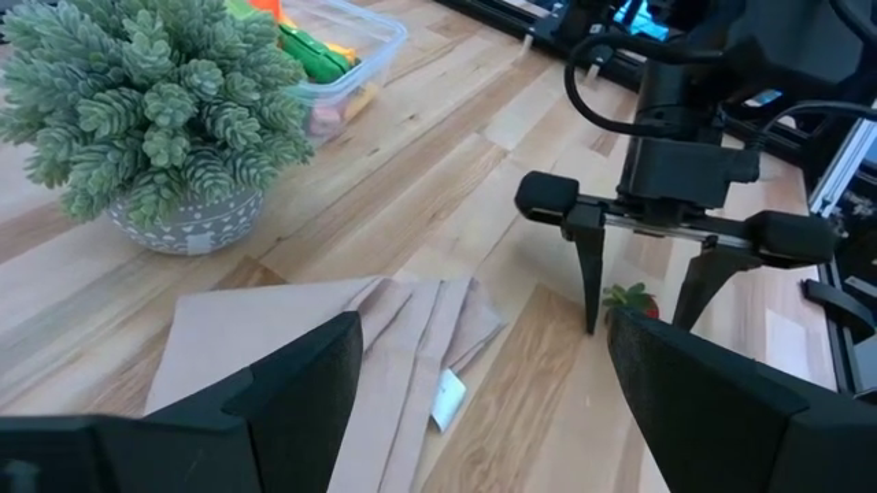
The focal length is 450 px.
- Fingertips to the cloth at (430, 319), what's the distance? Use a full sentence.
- From the end effector fingertips to the cloth at (430, 319) it is 158mm.
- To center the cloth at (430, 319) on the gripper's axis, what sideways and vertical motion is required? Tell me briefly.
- Move 18mm to the left and 74mm down.
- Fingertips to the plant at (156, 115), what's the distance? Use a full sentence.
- From the end effector fingertips to the plant at (156, 115) it is 178mm.
